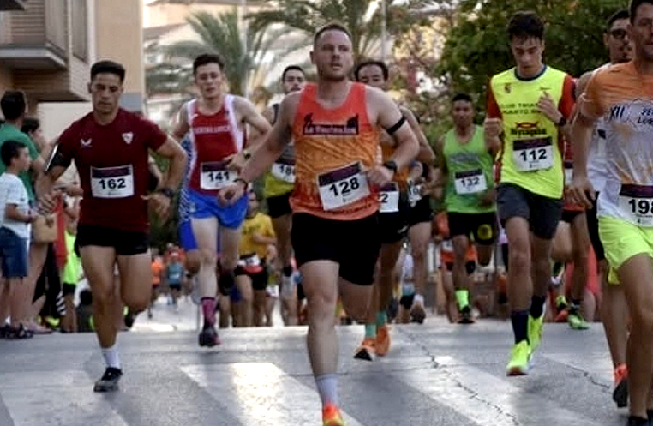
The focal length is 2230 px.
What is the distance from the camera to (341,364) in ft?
45.3

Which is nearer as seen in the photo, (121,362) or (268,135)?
(268,135)

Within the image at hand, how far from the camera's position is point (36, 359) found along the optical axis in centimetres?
1483

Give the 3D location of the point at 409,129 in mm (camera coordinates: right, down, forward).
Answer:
(405, -412, 10947)

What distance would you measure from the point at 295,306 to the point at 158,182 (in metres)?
12.4

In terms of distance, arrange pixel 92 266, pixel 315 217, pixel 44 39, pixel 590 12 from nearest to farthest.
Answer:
1. pixel 315 217
2. pixel 92 266
3. pixel 44 39
4. pixel 590 12

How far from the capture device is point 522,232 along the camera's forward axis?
13.1 m

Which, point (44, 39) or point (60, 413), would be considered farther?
point (44, 39)

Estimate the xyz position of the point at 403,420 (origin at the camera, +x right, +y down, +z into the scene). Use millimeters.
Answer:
(372, 1005, 10824)

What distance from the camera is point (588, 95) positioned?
9.57m

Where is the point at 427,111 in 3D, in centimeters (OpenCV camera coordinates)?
(253, -256, 5612)

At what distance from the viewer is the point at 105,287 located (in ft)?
41.2

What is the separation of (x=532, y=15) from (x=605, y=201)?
146 inches

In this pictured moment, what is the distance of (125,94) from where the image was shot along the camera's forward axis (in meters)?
52.9

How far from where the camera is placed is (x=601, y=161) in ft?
34.6

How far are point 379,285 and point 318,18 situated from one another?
1430 inches

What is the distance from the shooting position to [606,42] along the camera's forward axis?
12411mm

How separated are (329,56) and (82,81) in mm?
25838

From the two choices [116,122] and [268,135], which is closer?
[268,135]

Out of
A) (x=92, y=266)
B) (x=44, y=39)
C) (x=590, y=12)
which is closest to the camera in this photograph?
(x=92, y=266)

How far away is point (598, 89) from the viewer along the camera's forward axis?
31.2 feet

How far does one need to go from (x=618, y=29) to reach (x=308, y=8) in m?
39.0

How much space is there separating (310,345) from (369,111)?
1241 mm
